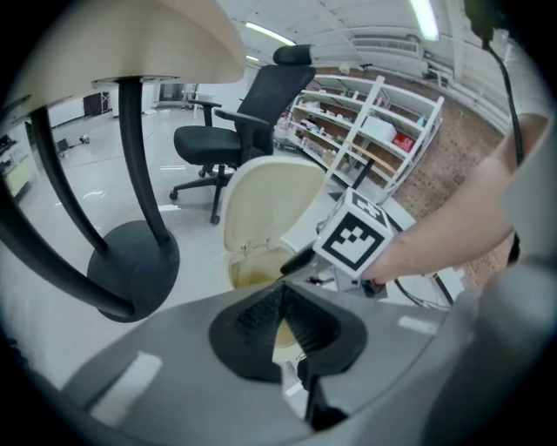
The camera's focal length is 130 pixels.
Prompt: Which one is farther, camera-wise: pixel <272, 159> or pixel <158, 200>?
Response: Pixel <158, 200>

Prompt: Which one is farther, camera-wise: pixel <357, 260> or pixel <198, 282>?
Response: Pixel <198, 282>

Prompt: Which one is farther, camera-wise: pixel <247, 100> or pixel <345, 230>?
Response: Pixel <247, 100>

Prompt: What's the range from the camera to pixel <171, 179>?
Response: 887 mm

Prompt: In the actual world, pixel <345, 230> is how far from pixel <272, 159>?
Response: 124 mm

